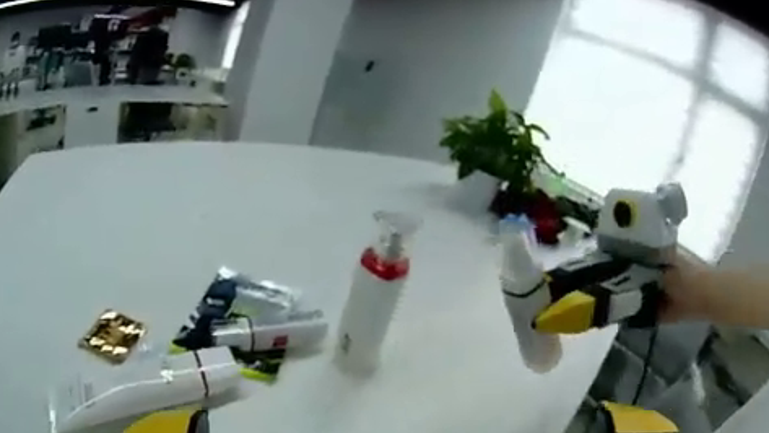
Question: Always grabbing the leftmost remaining item in view, which of the small bottle at (381,277) or the gold packet at (114,334) gets picked second?
Answer: The small bottle

Question: Starting at the middle of the photo, does the path to the gold packet at (114,334) head away from or towards the right border?
Answer: Away from

